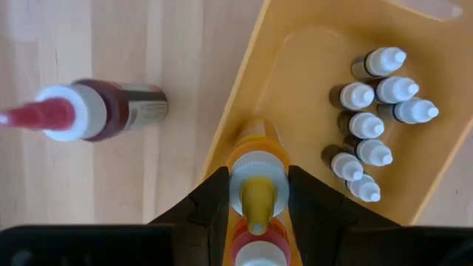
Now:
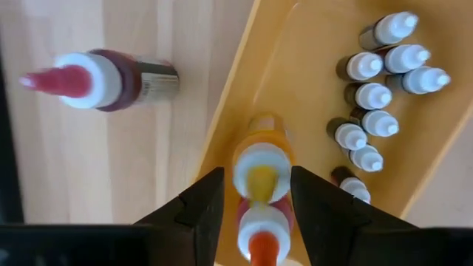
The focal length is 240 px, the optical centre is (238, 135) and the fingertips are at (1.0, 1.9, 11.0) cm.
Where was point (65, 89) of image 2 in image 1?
[46, 123]
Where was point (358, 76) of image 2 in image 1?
[351, 105]
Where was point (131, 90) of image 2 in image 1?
[118, 119]
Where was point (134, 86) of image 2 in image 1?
[121, 115]
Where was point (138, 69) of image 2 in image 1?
[124, 97]
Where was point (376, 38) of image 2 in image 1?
[367, 70]
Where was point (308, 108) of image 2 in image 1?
[302, 135]
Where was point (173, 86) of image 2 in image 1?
[162, 112]
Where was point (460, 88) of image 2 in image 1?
[449, 119]
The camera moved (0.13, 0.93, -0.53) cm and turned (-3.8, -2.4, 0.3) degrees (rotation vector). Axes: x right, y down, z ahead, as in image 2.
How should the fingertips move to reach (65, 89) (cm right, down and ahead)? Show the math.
In image 1: (46, 123)
Lens distortion: small
With the camera's turn undone = (46, 123) rotated by (3.8, 2.4, -0.3) degrees = (61, 109)
Shift in y = 109 − 89 = 20 px
Pixels from centre = 109 − 135 = -26 px
Depth = (focal length × move down − pixels from centre × move ahead) ÷ shift = (240 × 0.93 − (-26) × (-0.53)) ÷ 20 = (223.2 − 13.78) ÷ 20 = 209.42 ÷ 20 = 10.5 cm
Right of the camera = (x − centre x) × depth ÷ focal length = (65 − 238) × 10.5 ÷ 240 = -7.6 cm
Down from the camera = (y − centre y) × depth ÷ focal length = (89 − 135) × 10.5 ÷ 240 = -2.0 cm
From the fingertips = (right, down, depth) − fingertips = (-7.6, -2.0, 10.5) − (1.0, 1.9, 11.0) = (-8.6, -3.9, -0.5) cm
Between the fingers? no
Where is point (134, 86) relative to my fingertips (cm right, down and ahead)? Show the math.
In image 1: (121, 115)
Lens distortion: small
With the camera's turn undone = (121, 115) rotated by (3.8, 2.4, -0.3) degrees = (132, 100)
Shift in y = 100 − 86 = 14 px
Pixels from centre = 100 − 135 = -35 px
Depth = (focal length × move down − pixels from centre × move ahead) ÷ shift = (240 × 0.93 − (-35) × (-0.53)) ÷ 14 = (223.2 − 18.55) ÷ 14 = 204.65 ÷ 14 = 14.6 cm
Right of the camera = (x − centre x) × depth ÷ focal length = (134 − 238) × 14.6 ÷ 240 = -6.3 cm
Down from the camera = (y − centre y) × depth ÷ focal length = (86 − 135) × 14.6 ÷ 240 = -3.0 cm
From the fingertips = (right, down, depth) − fingertips = (-6.3, -3.0, 14.6) − (1.0, 1.9, 11.0) = (-7.3, -4.9, 3.6) cm
Between the fingers? no
